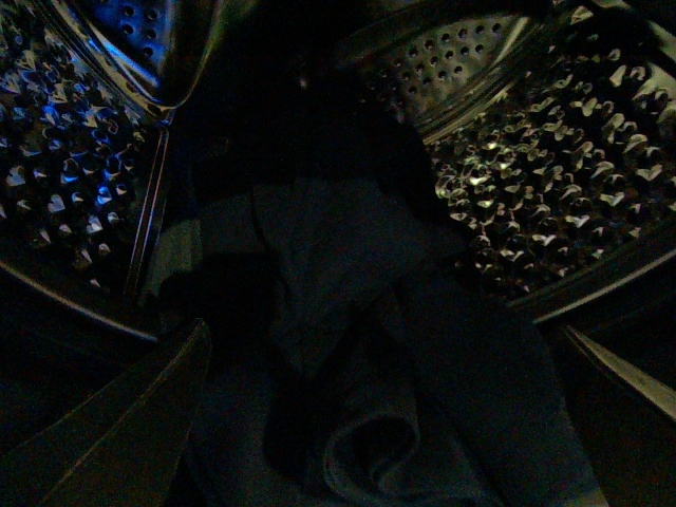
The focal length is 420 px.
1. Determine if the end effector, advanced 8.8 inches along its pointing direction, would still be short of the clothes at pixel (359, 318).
No
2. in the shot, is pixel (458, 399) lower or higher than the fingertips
Lower
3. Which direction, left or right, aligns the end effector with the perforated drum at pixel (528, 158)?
Right
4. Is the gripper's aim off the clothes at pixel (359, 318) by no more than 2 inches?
No
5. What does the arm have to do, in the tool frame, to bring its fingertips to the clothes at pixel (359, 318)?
Right 0.1 inches, down 3.4 inches and forward 4.7 inches
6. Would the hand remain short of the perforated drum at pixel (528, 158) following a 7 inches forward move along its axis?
Yes
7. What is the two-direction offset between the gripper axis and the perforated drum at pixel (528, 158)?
Right 7.3 inches and down 2.3 inches
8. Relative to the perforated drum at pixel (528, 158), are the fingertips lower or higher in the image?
Lower
